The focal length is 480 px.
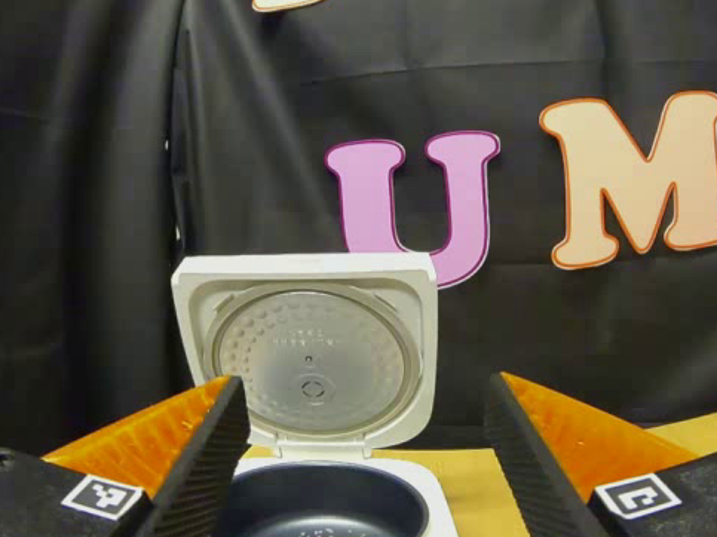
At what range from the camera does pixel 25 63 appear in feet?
1.610

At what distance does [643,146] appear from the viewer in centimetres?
59.3

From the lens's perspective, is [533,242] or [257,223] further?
[257,223]

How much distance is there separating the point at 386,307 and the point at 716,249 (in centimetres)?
54.8

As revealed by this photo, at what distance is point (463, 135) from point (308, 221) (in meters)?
0.313

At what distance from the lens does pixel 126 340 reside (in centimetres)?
73.8

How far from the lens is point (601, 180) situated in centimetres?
62.5

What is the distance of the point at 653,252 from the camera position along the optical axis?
615 millimetres

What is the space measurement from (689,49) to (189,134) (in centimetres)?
89.9

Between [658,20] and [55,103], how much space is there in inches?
37.95

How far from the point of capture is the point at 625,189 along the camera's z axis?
2.012 feet

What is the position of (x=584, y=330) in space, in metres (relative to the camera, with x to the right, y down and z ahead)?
(0.342, 0.123, 0.673)

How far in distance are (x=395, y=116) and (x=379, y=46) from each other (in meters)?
0.150

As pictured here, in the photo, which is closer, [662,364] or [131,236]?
[662,364]

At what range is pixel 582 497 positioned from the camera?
83 millimetres

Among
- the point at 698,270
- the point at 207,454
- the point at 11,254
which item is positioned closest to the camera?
the point at 207,454

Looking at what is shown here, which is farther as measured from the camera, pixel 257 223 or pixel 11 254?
pixel 257 223

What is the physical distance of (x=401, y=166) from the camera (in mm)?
740

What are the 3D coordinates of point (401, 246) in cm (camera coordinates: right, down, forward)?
(6.8, -3.8, 75.3)

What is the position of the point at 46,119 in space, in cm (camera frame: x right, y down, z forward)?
(-46.1, -21.8, 55.4)

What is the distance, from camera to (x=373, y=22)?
2.373 feet

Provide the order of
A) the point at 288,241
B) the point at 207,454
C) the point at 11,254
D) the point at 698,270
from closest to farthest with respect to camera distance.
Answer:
the point at 207,454, the point at 11,254, the point at 698,270, the point at 288,241

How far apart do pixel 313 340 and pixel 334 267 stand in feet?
0.282
